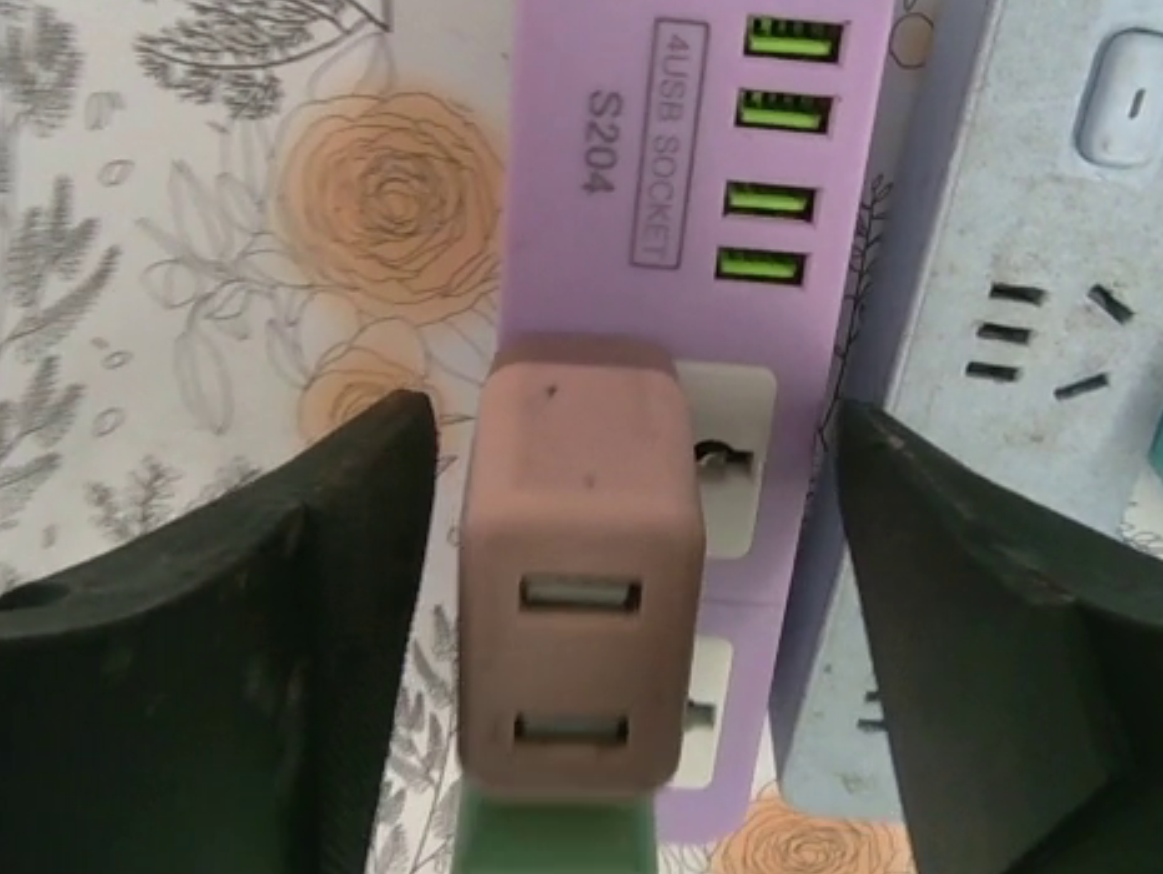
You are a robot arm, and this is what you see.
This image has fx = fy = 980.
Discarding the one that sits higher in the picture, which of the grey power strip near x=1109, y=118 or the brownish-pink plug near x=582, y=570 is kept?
The brownish-pink plug.

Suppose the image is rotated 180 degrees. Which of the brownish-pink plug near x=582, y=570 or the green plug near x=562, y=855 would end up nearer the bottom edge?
The brownish-pink plug.

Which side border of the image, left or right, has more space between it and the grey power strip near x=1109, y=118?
Left.

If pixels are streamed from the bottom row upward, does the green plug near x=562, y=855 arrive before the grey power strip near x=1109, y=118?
Yes.

